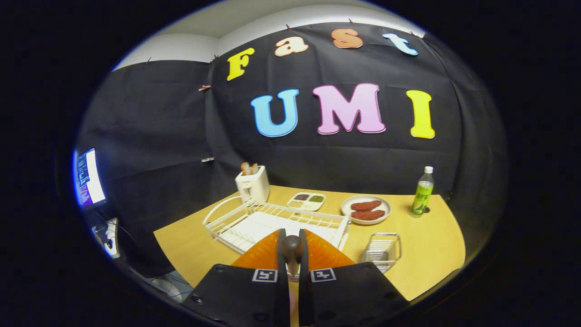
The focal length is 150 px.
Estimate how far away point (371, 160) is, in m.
0.678
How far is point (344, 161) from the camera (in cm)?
73.0
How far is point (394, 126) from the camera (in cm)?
58.6
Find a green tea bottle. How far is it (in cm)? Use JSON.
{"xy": [416, 211], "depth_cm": 37.6}
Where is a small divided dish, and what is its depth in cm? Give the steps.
Pixel: (305, 201)
Endpoints: (289, 199), (322, 203)
Span in the image = √((322 - 289)² + (203 - 199)²) = 33 px
Actual span ≈ 14.9 cm
Depth = focal length · actual span / span in the image = 150 · 14.9 / 33 = 67.7 cm
